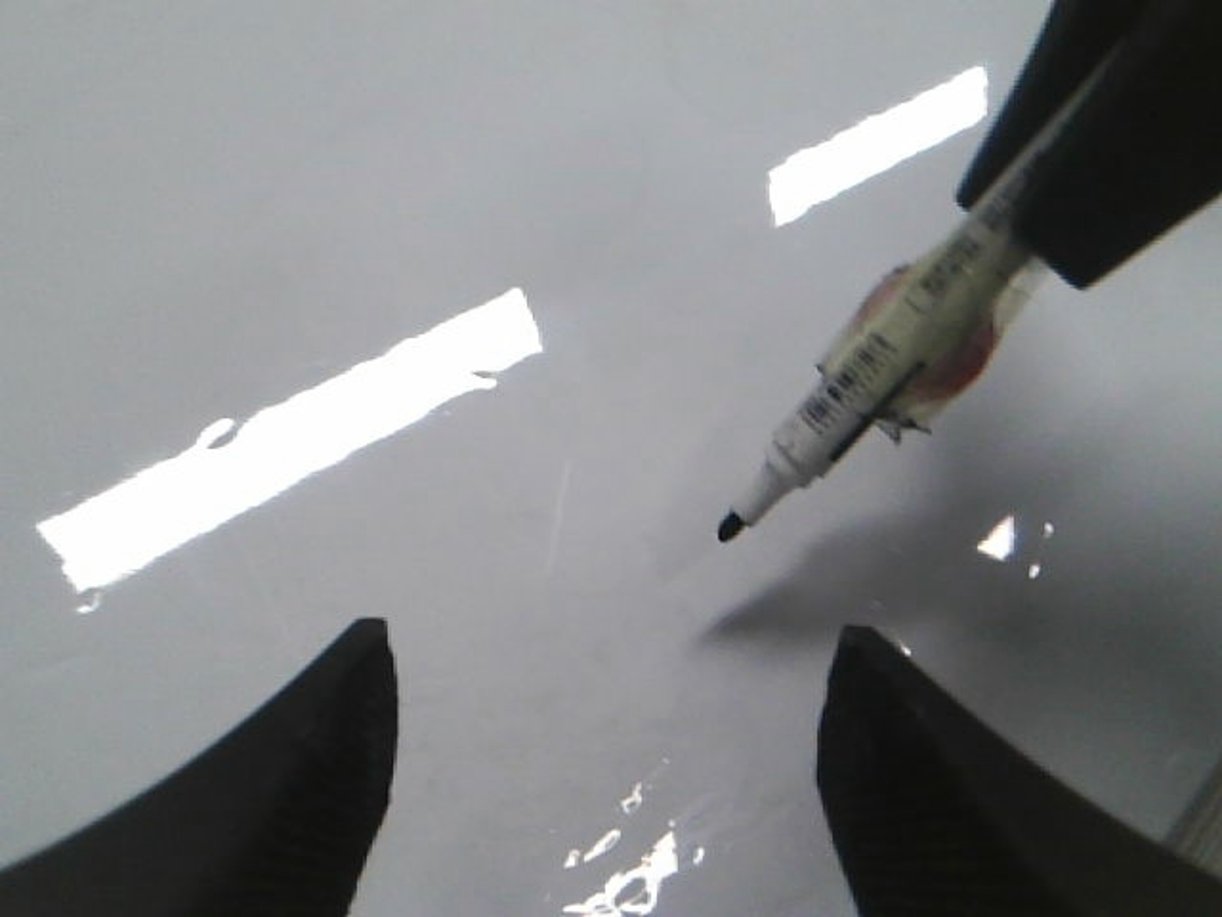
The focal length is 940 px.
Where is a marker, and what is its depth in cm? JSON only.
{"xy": [923, 335], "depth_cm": 19.3}
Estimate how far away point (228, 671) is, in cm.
20.3
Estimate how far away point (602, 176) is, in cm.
30.2
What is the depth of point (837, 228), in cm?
32.0
